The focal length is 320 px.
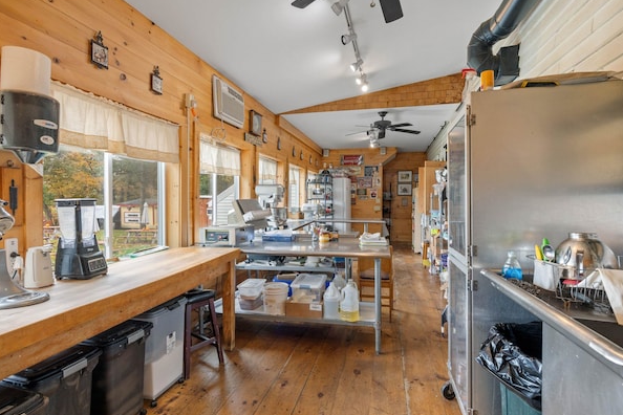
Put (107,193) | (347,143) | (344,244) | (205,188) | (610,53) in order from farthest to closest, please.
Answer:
1. (347,143)
2. (205,188)
3. (344,244)
4. (107,193)
5. (610,53)

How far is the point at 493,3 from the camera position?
3038 millimetres

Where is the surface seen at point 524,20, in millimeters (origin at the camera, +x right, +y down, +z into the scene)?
(1873, -1645, 2770)

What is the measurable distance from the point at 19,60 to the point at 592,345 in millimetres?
2519

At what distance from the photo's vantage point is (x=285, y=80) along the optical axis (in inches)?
165

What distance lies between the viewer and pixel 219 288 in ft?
12.1

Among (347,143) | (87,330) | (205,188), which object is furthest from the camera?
(347,143)

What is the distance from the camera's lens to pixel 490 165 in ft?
5.08

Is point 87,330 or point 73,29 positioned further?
point 73,29

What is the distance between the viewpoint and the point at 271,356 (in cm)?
269

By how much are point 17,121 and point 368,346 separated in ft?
9.51

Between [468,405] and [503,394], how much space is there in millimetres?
323

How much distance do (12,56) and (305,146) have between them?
6551 millimetres

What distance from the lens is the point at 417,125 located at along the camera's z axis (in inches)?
257

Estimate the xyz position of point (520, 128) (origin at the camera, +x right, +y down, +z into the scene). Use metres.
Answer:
(0.99, -0.38, 1.51)

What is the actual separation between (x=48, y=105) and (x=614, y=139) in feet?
8.97

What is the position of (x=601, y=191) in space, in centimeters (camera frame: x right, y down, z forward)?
(132, -7, 145)

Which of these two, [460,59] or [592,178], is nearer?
[592,178]

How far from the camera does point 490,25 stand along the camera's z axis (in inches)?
98.6

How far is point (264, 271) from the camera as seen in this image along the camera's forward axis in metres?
4.76

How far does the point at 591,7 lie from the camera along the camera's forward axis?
1.81 m

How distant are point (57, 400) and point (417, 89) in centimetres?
534

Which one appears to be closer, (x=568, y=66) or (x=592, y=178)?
(x=592, y=178)
